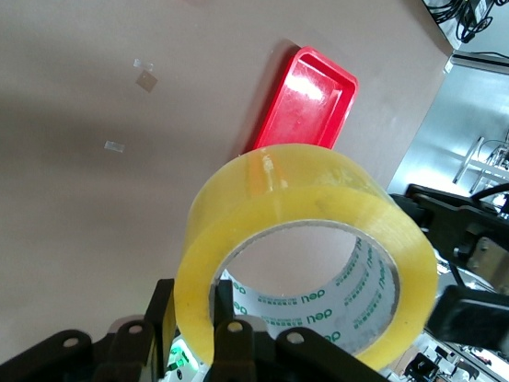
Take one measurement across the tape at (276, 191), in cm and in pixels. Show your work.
Physical size ~ 9.7 cm
Edges: (183, 250), (435, 261)
Size in the image = sqrt((435 - 183)**2 + (261 - 250)**2) = 252 px
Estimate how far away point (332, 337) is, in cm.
16.7
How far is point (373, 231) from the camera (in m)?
0.131
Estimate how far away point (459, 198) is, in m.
0.283
